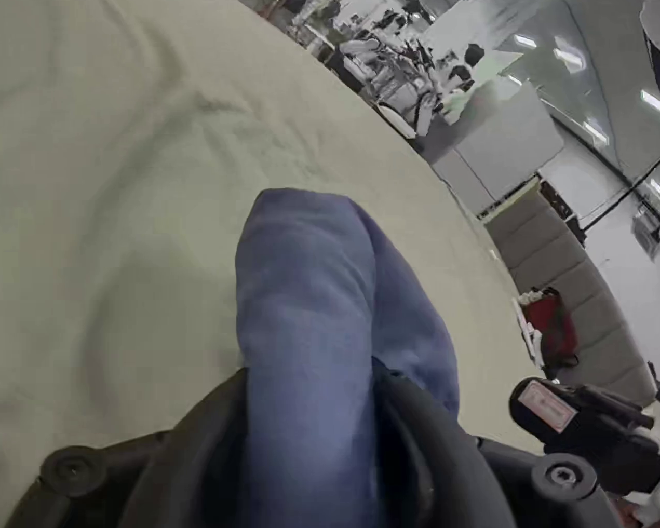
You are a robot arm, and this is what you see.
Let me know the depth of the point at (186, 243). (Unit: millimeters) Number only. 164
Depth to the point at (524, 11), please. (Unit: millimeters) Number only. 3440
Estimate the true distance between the point at (415, 154) and the point at (186, 243). (Unit: millimeters) Number only. 1033
